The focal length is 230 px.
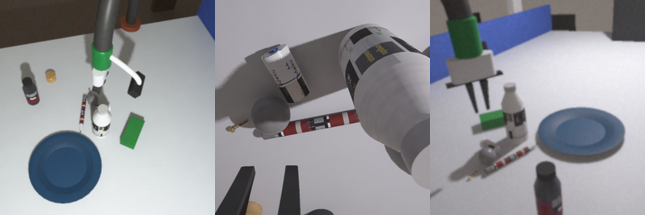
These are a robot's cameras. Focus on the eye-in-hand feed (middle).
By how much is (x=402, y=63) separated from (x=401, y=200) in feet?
0.918

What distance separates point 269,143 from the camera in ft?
0.889

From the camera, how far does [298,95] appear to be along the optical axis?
212 millimetres

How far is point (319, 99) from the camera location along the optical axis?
244 millimetres

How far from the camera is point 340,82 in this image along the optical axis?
23.5cm

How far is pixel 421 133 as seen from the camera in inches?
3.61

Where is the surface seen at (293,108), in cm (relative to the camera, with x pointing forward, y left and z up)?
(24.8, 3.2, -0.1)

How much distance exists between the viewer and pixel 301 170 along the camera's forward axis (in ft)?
0.969

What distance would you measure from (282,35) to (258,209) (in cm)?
24.5

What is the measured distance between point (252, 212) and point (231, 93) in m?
0.175

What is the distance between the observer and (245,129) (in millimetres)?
259

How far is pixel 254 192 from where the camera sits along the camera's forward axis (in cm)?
31.3

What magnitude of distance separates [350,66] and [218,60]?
0.134 meters

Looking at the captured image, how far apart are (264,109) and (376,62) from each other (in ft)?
0.388

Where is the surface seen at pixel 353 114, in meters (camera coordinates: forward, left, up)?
(0.243, -0.033, -0.008)

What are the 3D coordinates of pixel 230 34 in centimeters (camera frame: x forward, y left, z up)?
(20.5, 8.5, 6.7)

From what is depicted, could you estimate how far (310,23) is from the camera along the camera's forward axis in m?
0.205
